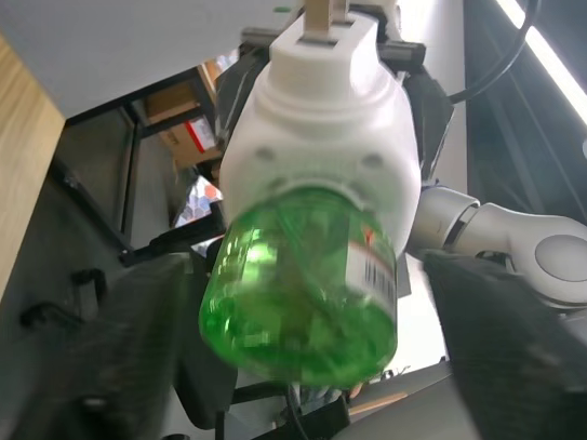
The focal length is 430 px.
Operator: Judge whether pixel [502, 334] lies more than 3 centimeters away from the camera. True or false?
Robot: True
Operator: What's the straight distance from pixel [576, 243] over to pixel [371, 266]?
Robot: About 28.2 centimeters apart.
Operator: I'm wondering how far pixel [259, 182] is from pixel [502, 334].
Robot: About 6.3 centimeters apart.
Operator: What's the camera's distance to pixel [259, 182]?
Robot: 10.8 centimeters.
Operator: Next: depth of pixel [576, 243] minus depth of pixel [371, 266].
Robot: Roughly 21.4 centimeters farther from the camera.
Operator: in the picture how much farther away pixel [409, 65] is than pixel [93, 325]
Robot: 10.1 centimeters, approximately.
